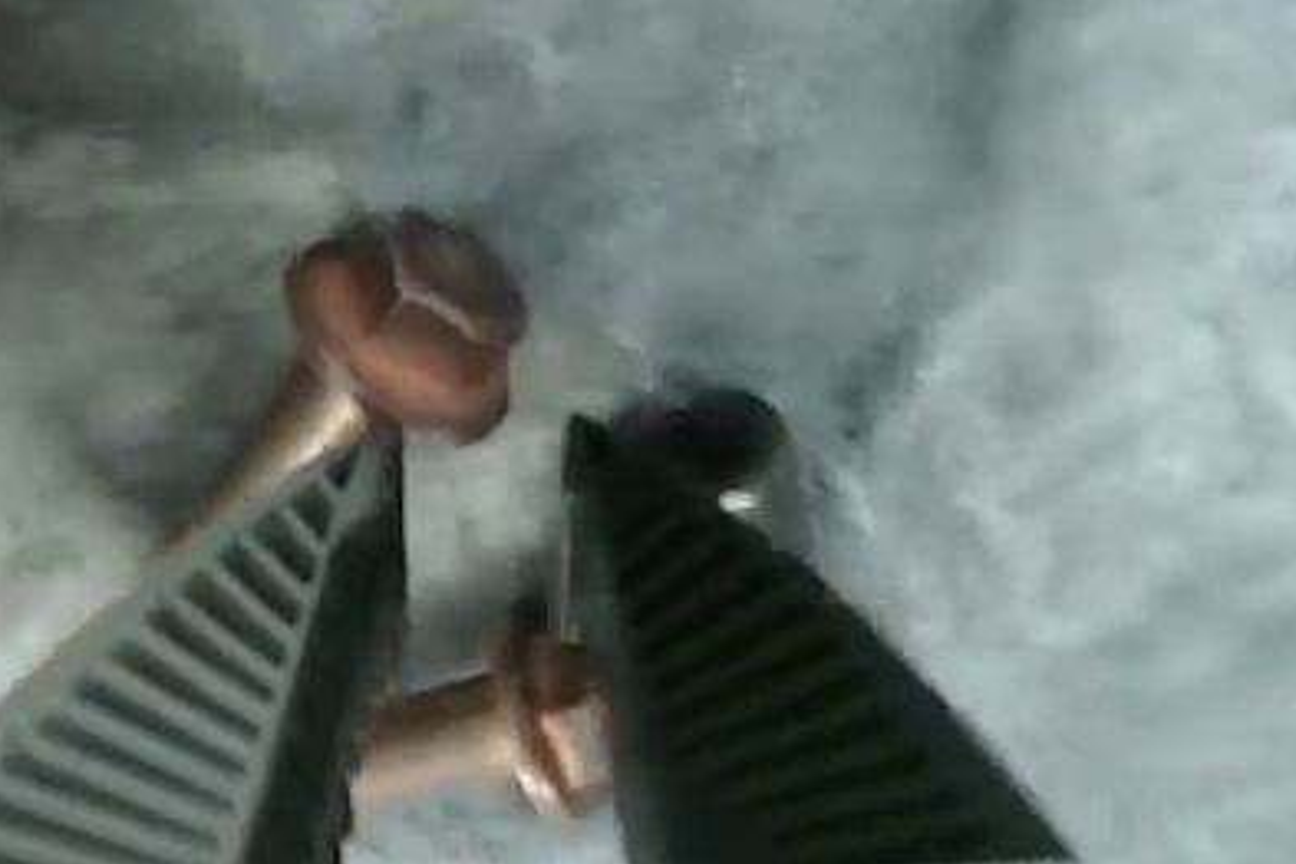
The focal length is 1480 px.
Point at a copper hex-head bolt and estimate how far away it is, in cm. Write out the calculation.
Pixel: (403, 305)
Opposite edges: (316, 245), (371, 435)
Apparent span = √((371 − 316)² + (435 − 245)²) = 198 px
Physical span ≈ 1.6 cm
Distance = focal length × physical span ÷ apparent span = 1480 × 1.6 ÷ 198 = 12.0 cm
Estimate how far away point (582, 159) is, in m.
0.118
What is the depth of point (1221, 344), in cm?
12.8
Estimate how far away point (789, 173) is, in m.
0.119
